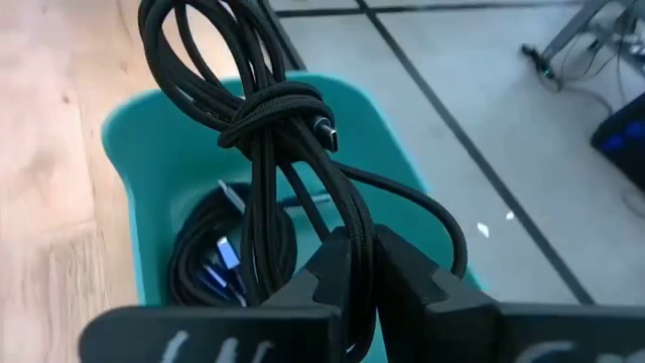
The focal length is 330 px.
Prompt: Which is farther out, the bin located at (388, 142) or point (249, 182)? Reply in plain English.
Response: Comparing point (249, 182) and the bin located at (388, 142), the more distant object is point (249, 182).

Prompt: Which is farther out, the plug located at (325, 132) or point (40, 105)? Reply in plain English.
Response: Comparing point (40, 105) and the plug located at (325, 132), the more distant object is point (40, 105).

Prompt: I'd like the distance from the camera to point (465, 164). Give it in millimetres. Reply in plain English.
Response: The z-distance from the camera to point (465, 164) is 1416 millimetres.

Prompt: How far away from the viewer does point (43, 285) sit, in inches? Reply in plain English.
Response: In camera coordinates, point (43, 285) has a depth of 7 inches.

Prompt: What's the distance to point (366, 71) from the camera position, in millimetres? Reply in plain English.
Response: The camera is separated from point (366, 71) by 1591 millimetres.

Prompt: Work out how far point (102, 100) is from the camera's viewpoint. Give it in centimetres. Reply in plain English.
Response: Relative to the camera, point (102, 100) sits at a depth of 24 centimetres.

